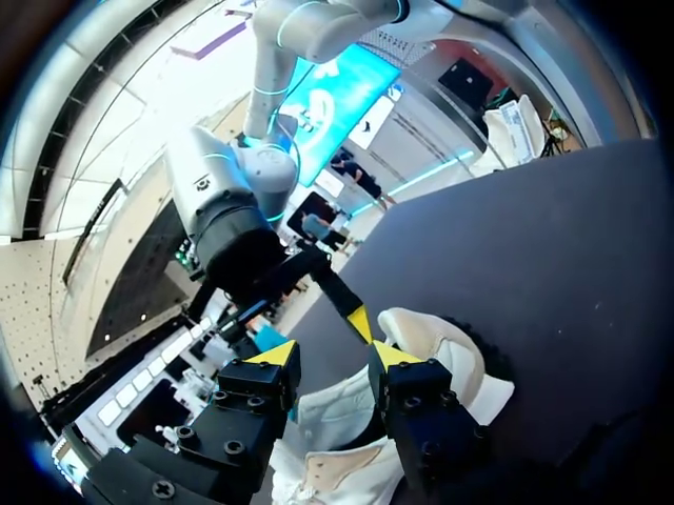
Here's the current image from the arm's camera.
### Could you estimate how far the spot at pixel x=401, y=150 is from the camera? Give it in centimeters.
372.3 cm

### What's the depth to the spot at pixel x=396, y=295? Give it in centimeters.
40.5 cm

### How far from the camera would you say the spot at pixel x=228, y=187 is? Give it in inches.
8.2 in

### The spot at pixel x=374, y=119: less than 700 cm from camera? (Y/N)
Y

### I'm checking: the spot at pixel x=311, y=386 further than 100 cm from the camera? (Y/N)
N

